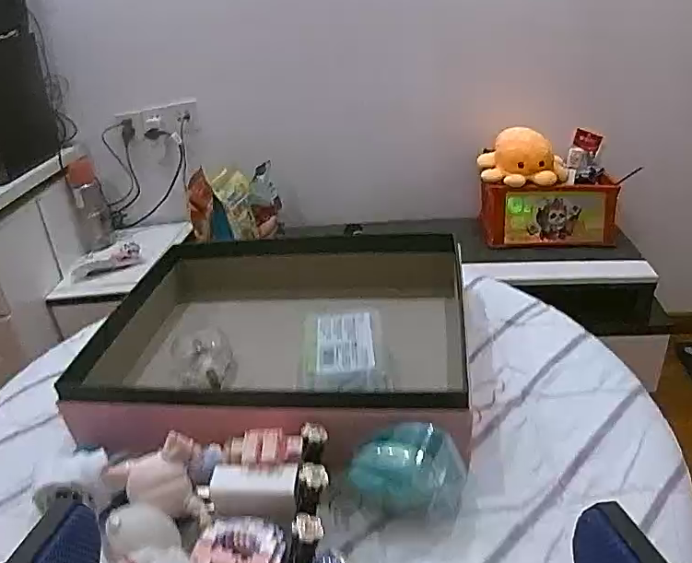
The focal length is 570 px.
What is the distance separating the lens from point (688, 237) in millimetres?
1469

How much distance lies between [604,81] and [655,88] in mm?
155

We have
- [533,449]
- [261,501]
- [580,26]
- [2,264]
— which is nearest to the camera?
[261,501]

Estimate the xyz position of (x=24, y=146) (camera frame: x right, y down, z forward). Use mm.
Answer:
(-816, -367, 1267)

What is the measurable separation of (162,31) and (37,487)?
134.6 cm

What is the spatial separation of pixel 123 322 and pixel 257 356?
0.384 ft

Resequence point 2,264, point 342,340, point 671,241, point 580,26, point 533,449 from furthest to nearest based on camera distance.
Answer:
1. point 671,241
2. point 580,26
3. point 2,264
4. point 342,340
5. point 533,449

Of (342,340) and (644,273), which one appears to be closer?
(342,340)

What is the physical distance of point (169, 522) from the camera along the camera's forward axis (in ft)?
0.879

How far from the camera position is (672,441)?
0.325 metres

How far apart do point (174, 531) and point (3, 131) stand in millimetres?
1293

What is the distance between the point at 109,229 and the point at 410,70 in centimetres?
90.5

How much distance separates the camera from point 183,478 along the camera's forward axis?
298mm

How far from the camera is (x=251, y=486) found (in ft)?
0.940

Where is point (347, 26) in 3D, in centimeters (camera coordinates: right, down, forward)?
(0.7, -63.6, 131.3)

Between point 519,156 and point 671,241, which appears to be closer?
point 519,156

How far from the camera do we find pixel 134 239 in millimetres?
1488

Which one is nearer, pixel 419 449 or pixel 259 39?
pixel 419 449

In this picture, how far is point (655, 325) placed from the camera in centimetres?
118.6

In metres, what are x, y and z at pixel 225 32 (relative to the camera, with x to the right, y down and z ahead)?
(-0.300, -0.641, 1.334)

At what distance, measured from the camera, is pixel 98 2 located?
4.250 ft

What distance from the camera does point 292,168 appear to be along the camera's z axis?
4.873 feet

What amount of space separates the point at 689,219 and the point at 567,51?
2.010ft
